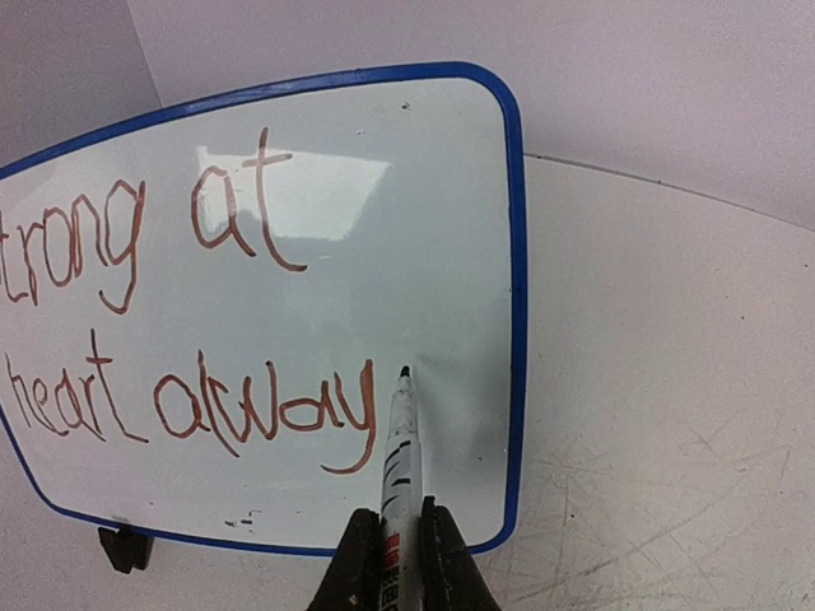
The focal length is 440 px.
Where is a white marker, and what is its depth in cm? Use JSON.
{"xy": [401, 446], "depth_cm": 11.5}
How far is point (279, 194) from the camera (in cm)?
14.3
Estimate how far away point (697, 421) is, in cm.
24.0
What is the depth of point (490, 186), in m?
0.138
